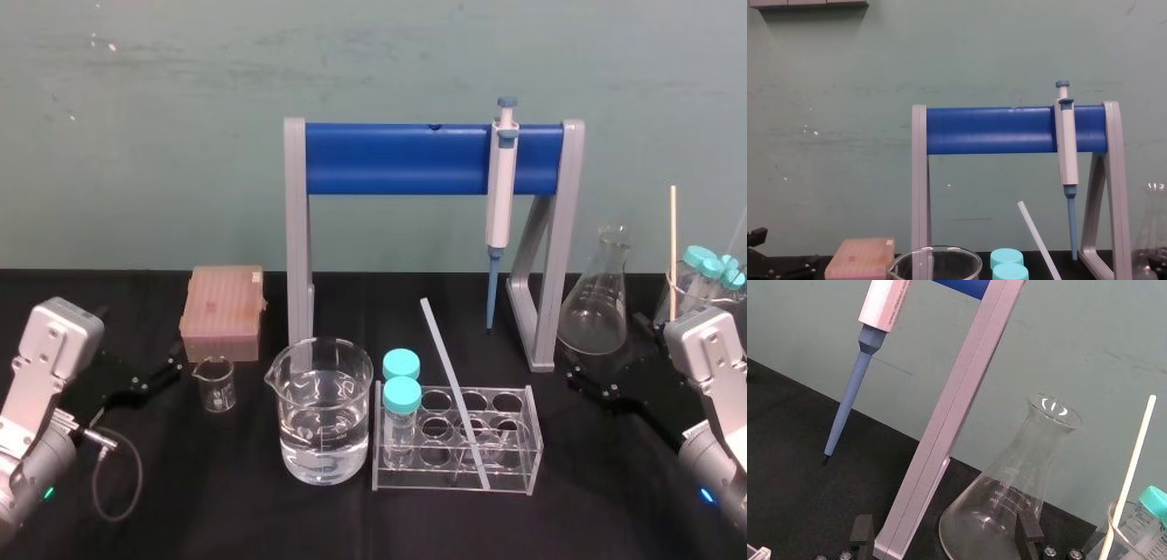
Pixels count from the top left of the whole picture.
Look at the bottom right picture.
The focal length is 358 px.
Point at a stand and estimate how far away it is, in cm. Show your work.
Pixel: (974, 359)
Opposite edges: (949, 377), (978, 390)
Apparent size = sqrt((978 - 949)^2 + (390 - 377)^2) = 32 px
True size: about 2.2 cm
Distance from the camera = focal length * true size / apparent size = 358 * 2.2 / 32 = 24.6 cm
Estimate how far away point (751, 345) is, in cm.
82.4
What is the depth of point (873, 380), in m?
0.75
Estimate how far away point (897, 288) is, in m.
0.23
